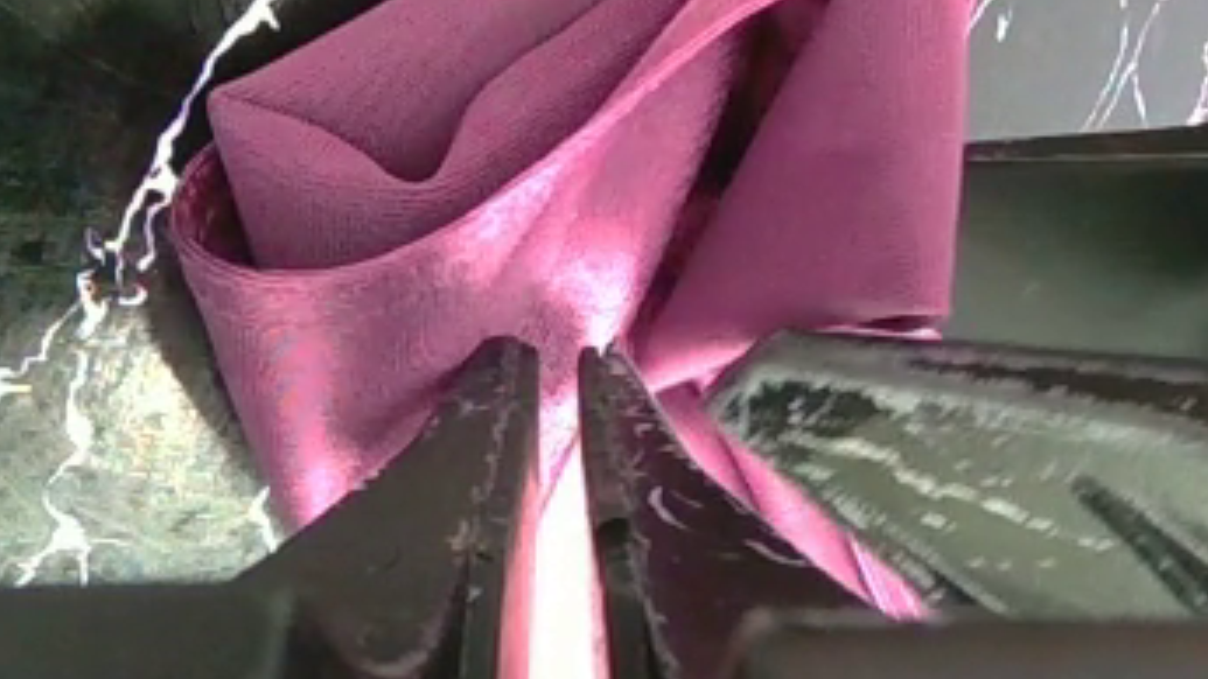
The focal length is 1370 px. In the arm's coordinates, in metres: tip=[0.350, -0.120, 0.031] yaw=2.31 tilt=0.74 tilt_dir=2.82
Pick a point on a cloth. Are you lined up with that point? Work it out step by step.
Cloth: at (660, 127)
Going straight down, the gripper lands at: (552, 368)
Gap right in the picture ≈ 0.014 m
Gap up in the picture ≈ 0.025 m
Picture right, in the arm's axes = (cos(yaw), sin(yaw)) = (cos(2.31), sin(2.31)) = (-0.674, 0.739)
Picture up, in the arm's axes = (-sin(yaw), cos(yaw)) = (-0.739, -0.674)
Move = gap right × picture right + gap up × picture up = 0.014 × (-0.674, 0.739) + 0.025 × (-0.739, -0.674) = (-0.028, -0.007) m
New position = tip + move = (0.350, -0.120) + (-0.028, -0.007) = (0.322, -0.127) m
Distance to move = √((-0.028)² + (-0.007)²) = 0.029 m
Lined up (within 0.02 m)? 0.029 ≥ 0.02, so no
